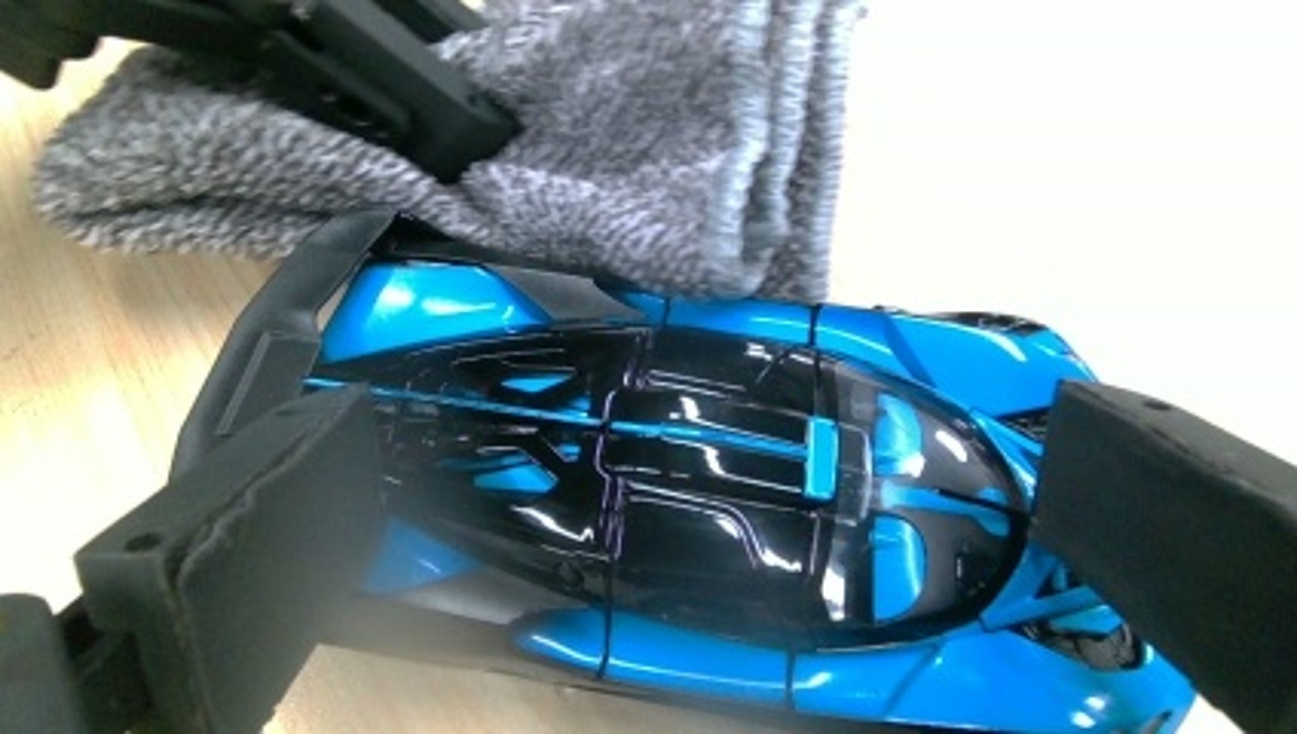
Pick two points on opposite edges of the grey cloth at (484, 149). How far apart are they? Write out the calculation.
Real span ≈ 13.2 cm
Endpoints: (47, 149), (839, 149)
Span in pixels = 839 - 47 = 792 px
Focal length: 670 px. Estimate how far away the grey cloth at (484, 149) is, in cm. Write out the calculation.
Depth = focal length * real span / span in pixels = 670 * 13.2 / 792 = 11.2 cm
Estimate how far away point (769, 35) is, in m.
0.110
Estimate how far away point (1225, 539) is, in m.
0.060
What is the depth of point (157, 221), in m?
0.118
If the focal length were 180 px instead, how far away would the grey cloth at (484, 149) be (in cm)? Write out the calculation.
Depth = focal length * real span / span in pixels = 180 * 13.2 / 792 = 3.0 cm
